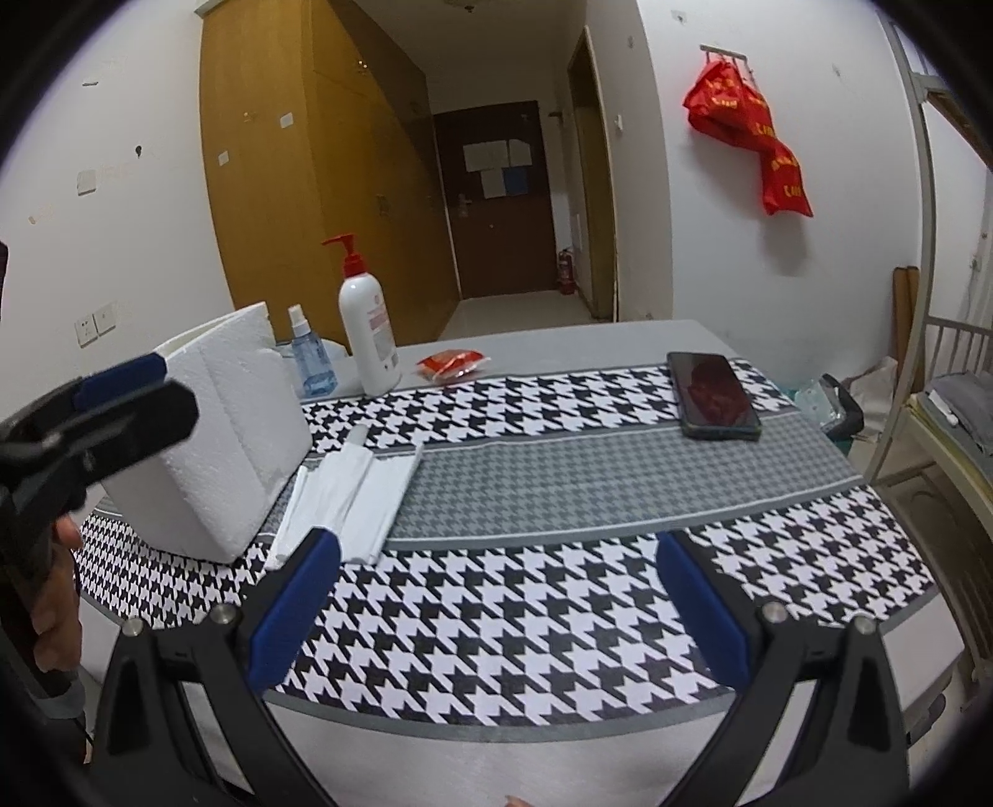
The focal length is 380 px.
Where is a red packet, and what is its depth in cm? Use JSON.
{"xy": [449, 364], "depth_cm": 43.9}
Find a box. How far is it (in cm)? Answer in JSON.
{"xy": [210, 435], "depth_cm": 22.3}
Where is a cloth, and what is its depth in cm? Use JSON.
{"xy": [347, 497], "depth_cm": 27.8}
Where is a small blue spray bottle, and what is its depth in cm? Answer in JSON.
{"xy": [310, 360], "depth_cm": 46.4}
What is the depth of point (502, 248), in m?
3.581
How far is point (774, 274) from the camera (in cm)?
110.3
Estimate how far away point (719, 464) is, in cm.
26.6
